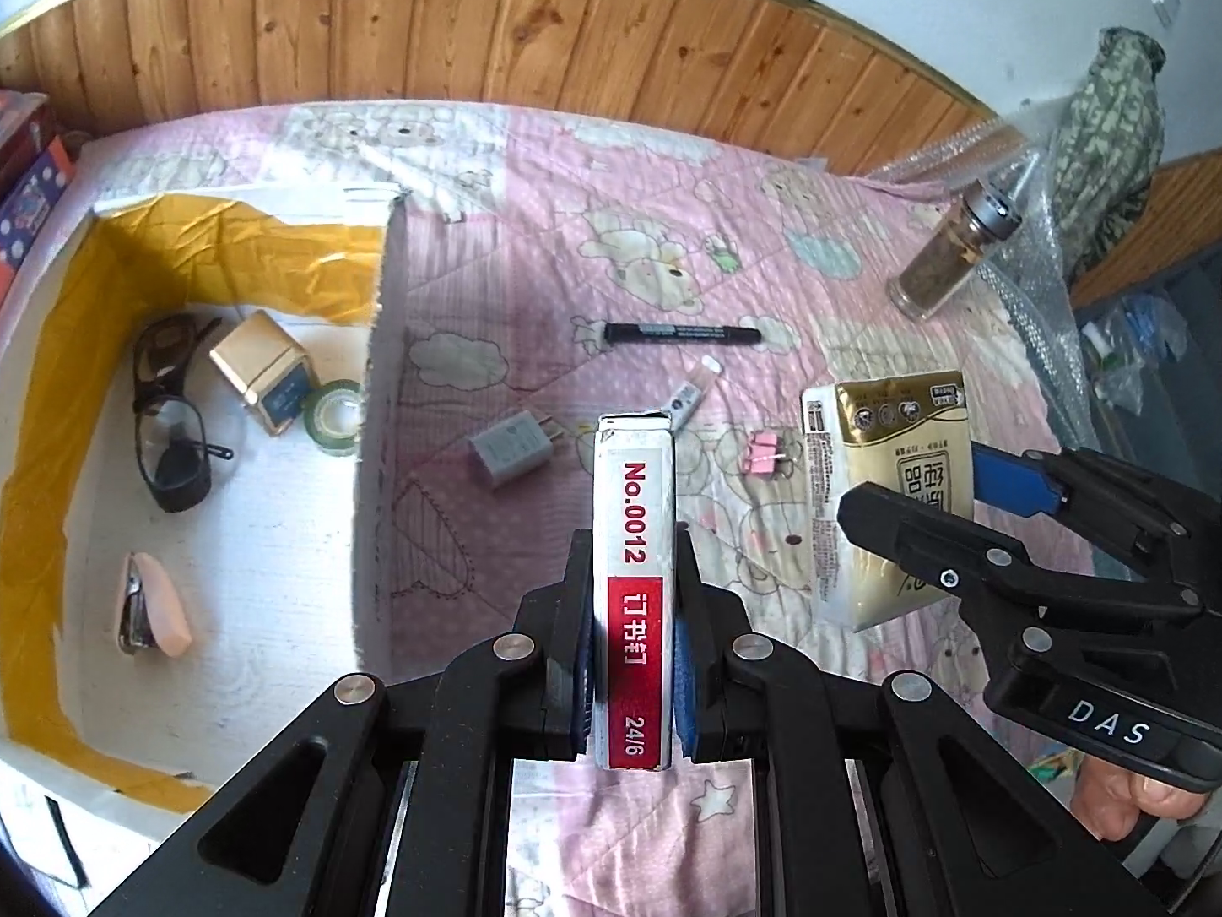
| the narrow white-and-red staple box real width | 1.4cm |
| the narrow white-and-red staple box observed depth | 9.1cm |
